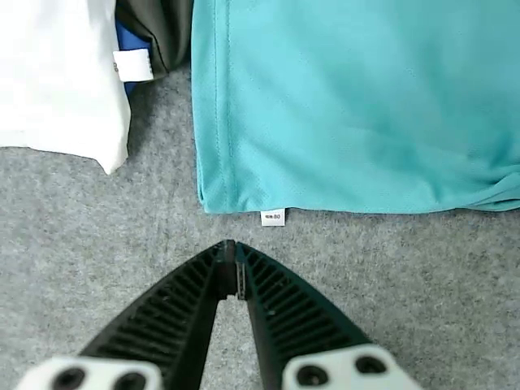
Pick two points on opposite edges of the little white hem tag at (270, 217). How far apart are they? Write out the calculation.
Actual span ≈ 1.4 cm
Opposite edges: (261, 217), (284, 217)
Apparent span = 284 − 261 = 23 px
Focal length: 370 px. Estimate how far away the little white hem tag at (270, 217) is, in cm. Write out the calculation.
Distance = focal length × actual span / apparent span = 370 × 1.4 / 23 = 22.5 cm
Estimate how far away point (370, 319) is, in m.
0.23
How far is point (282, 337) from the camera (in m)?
0.09
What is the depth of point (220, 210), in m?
0.21
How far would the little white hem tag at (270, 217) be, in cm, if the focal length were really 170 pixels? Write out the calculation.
Distance = focal length × actual span / apparent span = 170 × 1.4 / 23 = 10.3 cm
